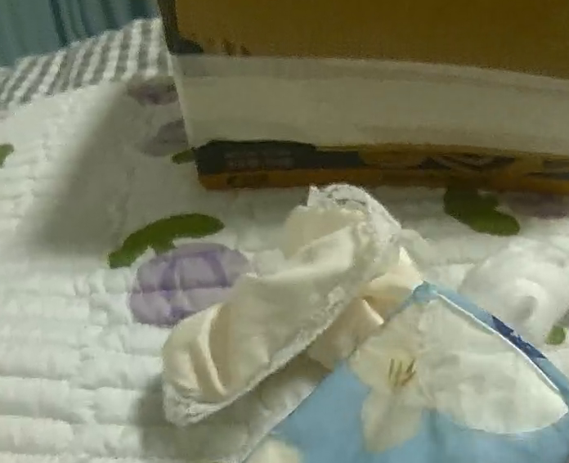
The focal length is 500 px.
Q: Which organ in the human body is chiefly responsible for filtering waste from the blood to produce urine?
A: The kidney is chiefly responsible for filtering waste from the blood to produce urine.
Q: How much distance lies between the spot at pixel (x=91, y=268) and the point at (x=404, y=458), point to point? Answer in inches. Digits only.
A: 6.5
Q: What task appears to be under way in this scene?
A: Possibly handling or tidying small fabric items.
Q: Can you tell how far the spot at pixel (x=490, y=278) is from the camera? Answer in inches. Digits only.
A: 5.7
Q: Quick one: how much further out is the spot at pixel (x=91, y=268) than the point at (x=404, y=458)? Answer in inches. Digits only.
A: 4.8
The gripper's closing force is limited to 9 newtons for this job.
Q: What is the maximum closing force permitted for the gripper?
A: The maximum permitted closing force is 9 newtons.
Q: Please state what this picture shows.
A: The picture shows a cream-coloured, lace-edged fabric item and a blue floral item lying on a white quilted cover in front of a box-like object.
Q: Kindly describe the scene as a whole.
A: A white quilted cover with purple and green motifs fills most of the view, with a grey and white checked fabric towards the upper left. A cream-coloured, gathered fabric item with lace edging lies near the centre, beside a light blue item with a pale floral pattern. Behind them stands a box-like object with brownish-yellow, white and dark bands.
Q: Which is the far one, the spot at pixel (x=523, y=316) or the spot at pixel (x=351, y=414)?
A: spot at pixel (x=523, y=316)
